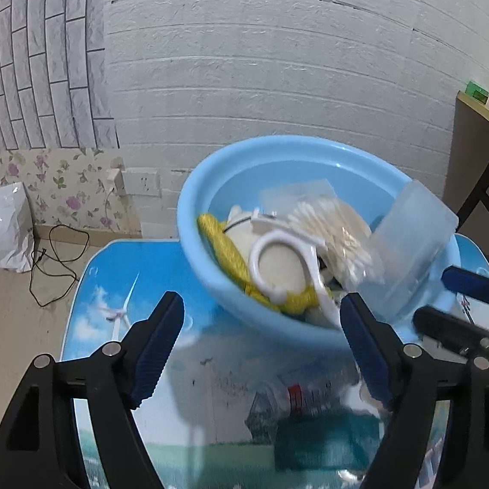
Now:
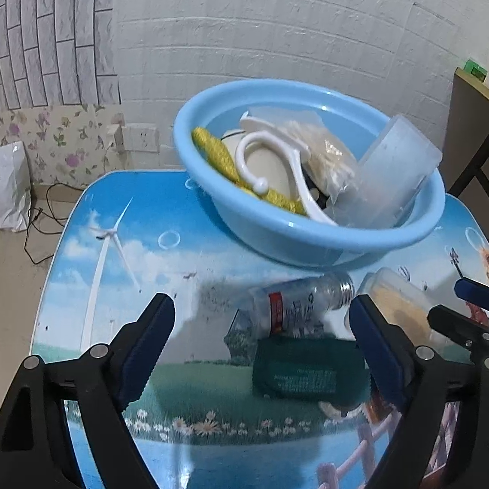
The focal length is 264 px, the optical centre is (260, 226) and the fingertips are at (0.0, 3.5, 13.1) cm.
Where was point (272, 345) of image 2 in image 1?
[291, 424]
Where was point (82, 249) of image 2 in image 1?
[92, 331]
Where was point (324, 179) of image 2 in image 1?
[341, 271]
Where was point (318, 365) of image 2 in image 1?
[336, 440]
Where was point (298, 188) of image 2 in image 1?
[315, 289]
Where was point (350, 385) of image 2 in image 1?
[365, 455]
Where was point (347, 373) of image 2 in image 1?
[362, 444]
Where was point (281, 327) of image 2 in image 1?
[300, 411]
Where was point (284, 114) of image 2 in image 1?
[296, 188]
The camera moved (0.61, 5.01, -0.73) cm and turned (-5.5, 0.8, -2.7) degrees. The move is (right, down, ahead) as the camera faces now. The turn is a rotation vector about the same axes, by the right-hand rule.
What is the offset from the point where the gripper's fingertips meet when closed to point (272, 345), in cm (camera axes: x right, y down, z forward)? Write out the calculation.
Same point in image 1: (291, 424)
Lens distortion: too large to triangulate
Estimated depth ≈ 18.1 cm
Right of the camera ≈ 0.9 cm
Down from the camera ≈ 8.9 cm
Offset = (right, down, depth) − fingertips = (0.9, 8.9, 18.1) − (0.0, 3.5, 13.1) = (0.9, 5.4, 5.0) cm
Between the fingers? no
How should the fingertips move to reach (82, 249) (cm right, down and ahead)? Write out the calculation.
Same point in image 1: (92, 331)
Lens distortion: too large to triangulate
Estimated depth ≈ 21.2 cm
Right of the camera ≈ -17.3 cm
Down from the camera ≈ 2.3 cm
Offset = (right, down, depth) − fingertips = (-17.3, 2.3, 21.2) − (0.0, 3.5, 13.1) = (-17.3, -1.2, 8.1) cm
Between the fingers? no
